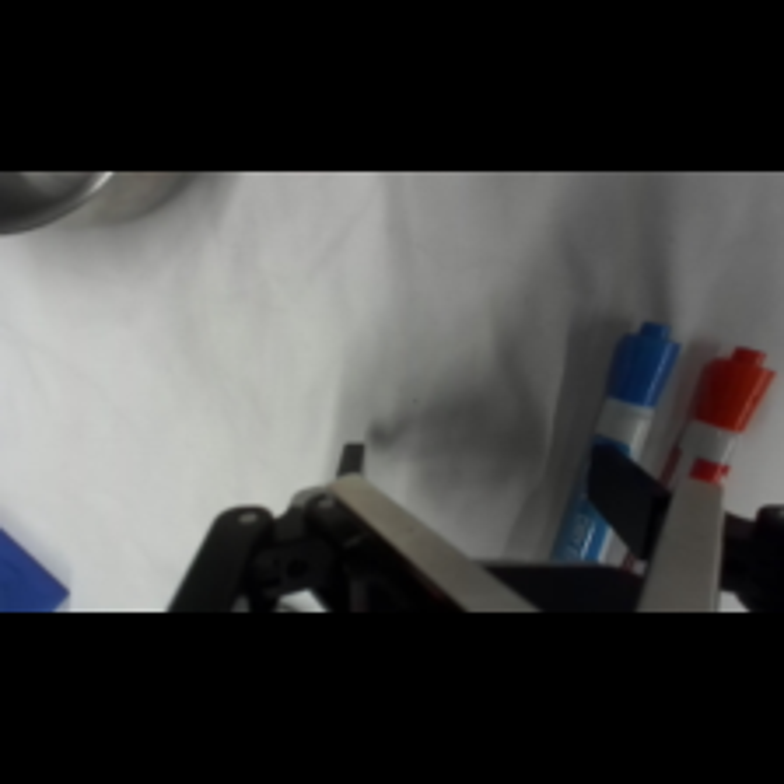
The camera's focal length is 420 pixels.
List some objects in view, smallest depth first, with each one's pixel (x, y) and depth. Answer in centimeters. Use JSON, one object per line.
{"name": "red marker", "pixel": [729, 390], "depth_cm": 14.9}
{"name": "blue marker", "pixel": [642, 365], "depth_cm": 15.2}
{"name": "metal bowl", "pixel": [29, 201], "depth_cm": 16.4}

